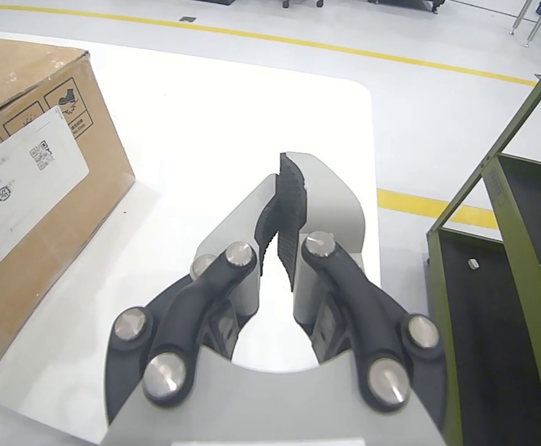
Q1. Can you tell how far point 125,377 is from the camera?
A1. 2.6 in.

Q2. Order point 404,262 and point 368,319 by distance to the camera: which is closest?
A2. Point 368,319.

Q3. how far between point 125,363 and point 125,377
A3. 0.1 in.

